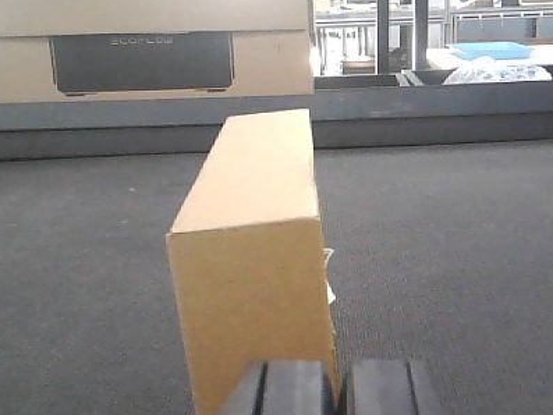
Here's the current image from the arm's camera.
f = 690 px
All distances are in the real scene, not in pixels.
d(pixel x=311, y=351, pixel x=269, y=238): 2 in
distance camera to the plain tan cardboard box near x=254, y=261: 10 in
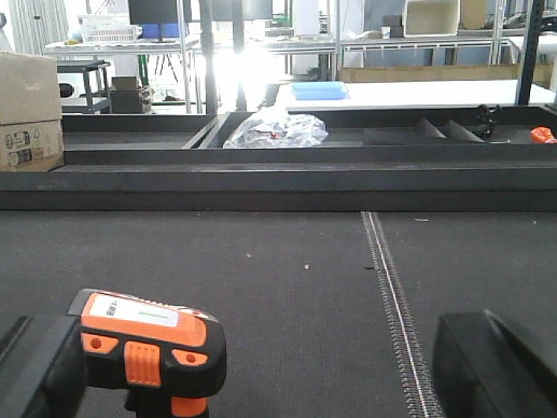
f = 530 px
d(the scanner gun near x=162, y=374, pixel x=130, y=128): 68 in
distance camera to the scanner gun near x=162, y=374: 13 in
